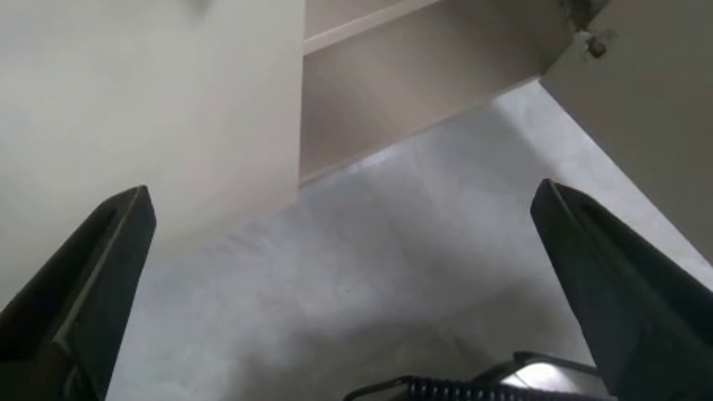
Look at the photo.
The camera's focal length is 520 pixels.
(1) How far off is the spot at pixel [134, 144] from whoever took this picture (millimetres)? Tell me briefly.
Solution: The camera is separated from the spot at pixel [134, 144] by 393 millimetres.
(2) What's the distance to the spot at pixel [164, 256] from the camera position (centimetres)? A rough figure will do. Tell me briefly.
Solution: The spot at pixel [164, 256] lies at roughly 67 centimetres from the camera.
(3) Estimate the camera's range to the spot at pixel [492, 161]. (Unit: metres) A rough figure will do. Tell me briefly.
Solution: Relative to the camera, the spot at pixel [492, 161] sits at a depth of 0.83 metres.
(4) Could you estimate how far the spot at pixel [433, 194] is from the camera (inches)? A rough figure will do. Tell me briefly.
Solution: Along the camera's viewing axis, the spot at pixel [433, 194] is 31 inches out.
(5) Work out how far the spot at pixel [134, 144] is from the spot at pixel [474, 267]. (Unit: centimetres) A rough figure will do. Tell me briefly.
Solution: From the spot at pixel [134, 144] to the spot at pixel [474, 267] it is 53 centimetres.
